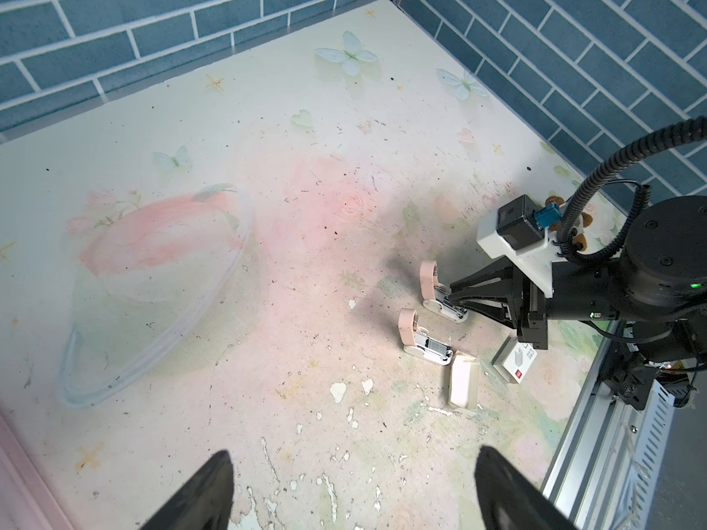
What's the camera depth reading for the spot at (295, 320) (inches)? Roughly is fine. Don't use digits.
Fourteen inches.
What's the camera depth reading for the spot at (72, 38) (inches)? Roughly is fine. Don't use digits.
Fifteen inches.
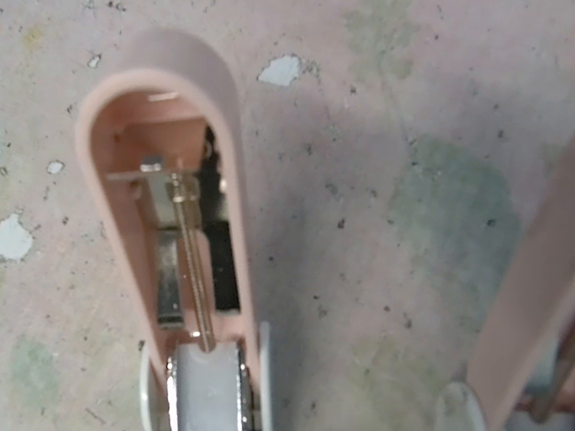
What's the camera depth reading for the spot at (413, 6) (inches)? Roughly is fine. Don't use digits.
Six inches.
What's the camera depth reading for the spot at (176, 308) (inches)? Roughly is fine. Don't use digits.
Three inches.
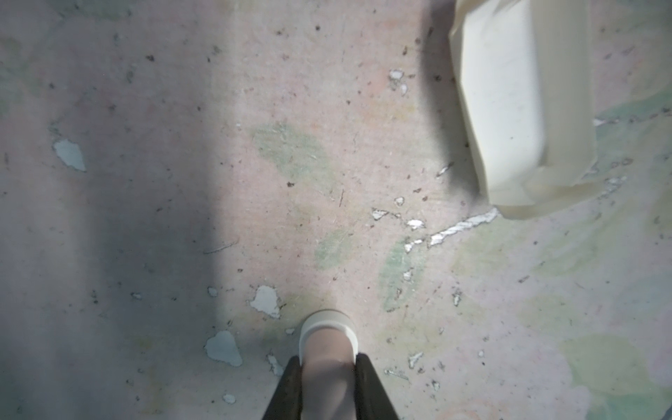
What's the camera depth reading for the spot at (336, 200) (inches)? Roughly is fine. Don't use digits.
Four inches.
What's the camera depth reading for the spot at (275, 218) (inches)? Roughly is fine. Don't use digits.
Four inches.
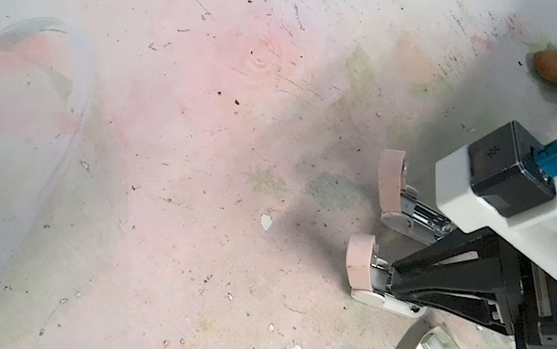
What's the camera depth reading for the spot at (112, 128) (inches)? Roughly is fine. Don't use digits.
Thirteen inches.
What's the camera depth reading for the spot at (269, 87) (inches)? Roughly is fine. Don't use digits.
Fifteen inches.
